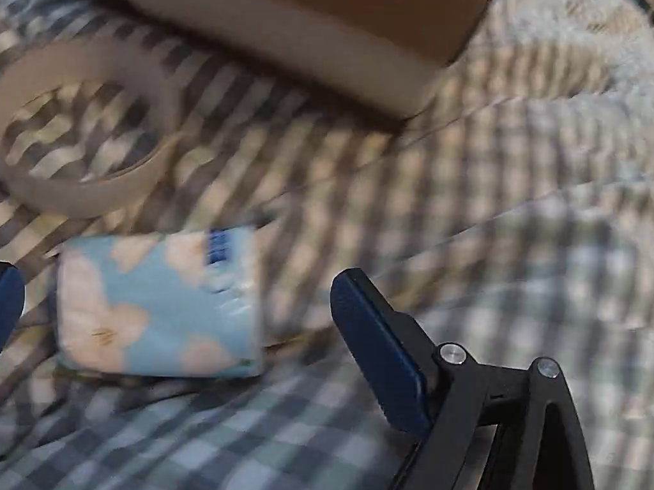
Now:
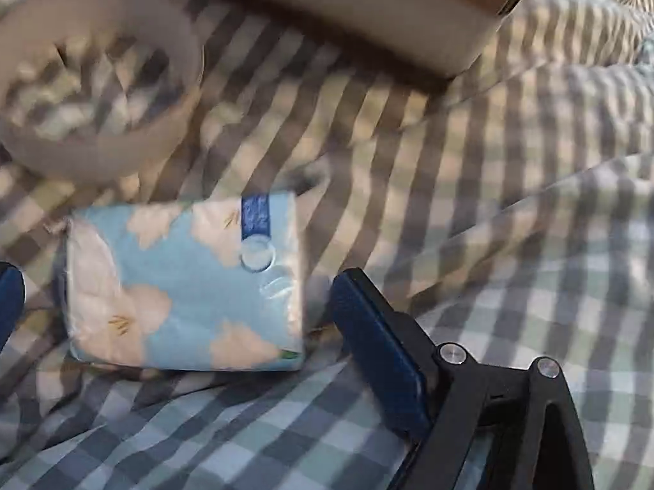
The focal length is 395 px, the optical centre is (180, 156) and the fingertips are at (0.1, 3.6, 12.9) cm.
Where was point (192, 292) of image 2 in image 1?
[166, 310]
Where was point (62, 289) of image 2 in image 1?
[53, 307]
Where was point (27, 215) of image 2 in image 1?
[24, 243]
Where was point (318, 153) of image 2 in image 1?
[280, 191]
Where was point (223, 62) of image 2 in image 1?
[199, 107]
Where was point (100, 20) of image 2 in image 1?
[89, 71]
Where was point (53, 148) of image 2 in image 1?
[47, 186]
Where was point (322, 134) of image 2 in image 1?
[284, 173]
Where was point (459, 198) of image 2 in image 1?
[406, 230]
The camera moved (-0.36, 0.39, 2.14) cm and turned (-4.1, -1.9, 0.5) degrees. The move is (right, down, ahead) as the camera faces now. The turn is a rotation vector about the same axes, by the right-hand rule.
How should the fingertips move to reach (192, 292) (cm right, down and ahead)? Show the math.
In image 1: (166, 310)
Lens distortion: too large to triangulate
Estimated depth ≈ 10.6 cm
Right of the camera ≈ 0.4 cm
Down from the camera ≈ 3.8 cm
Offset = (right, down, depth) - fingertips = (0.4, 3.8, 10.6) - (0.1, 3.6, 12.9) = (0.3, 0.2, -2.3) cm
Between the fingers? yes
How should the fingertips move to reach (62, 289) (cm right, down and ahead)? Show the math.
In image 1: (53, 307)
Lens distortion: too large to triangulate
Estimated depth ≈ 12.8 cm
Right of the camera ≈ -4.1 cm
Down from the camera ≈ 4.6 cm
Offset = (right, down, depth) - fingertips = (-4.1, 4.6, 12.8) - (0.1, 3.6, 12.9) = (-4.2, 1.0, -0.1) cm
Between the fingers? maybe
